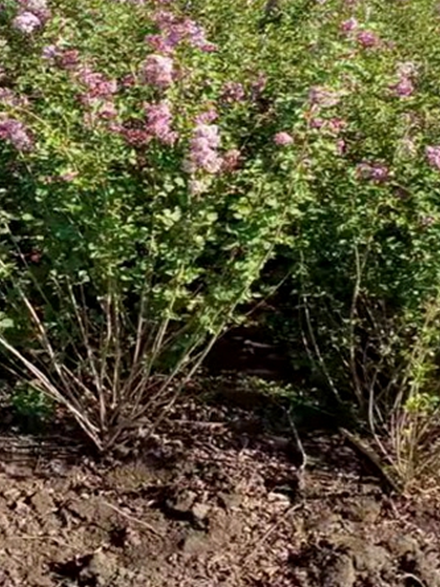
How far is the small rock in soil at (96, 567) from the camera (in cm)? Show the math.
Edges: (100, 547), (85, 581)
True span ≈ 10.4 cm
Span in pixels = √((100 - 85)² + (581 - 547)²) = 37 px
Focal length ≈ 1150 px
Distance from the camera = focal length × true span / span in pixels = 1150 × 10.4 / 37 = 323.2 cm
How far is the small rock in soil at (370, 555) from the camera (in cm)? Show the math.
Edges: (347, 552), (388, 552)
True span ≈ 11.8 cm
Span in pixels = 388 - 347 = 41 px
Distance from the camera = focal length × true span / span in pixels = 1150 × 11.8 / 41 = 331.0 cm
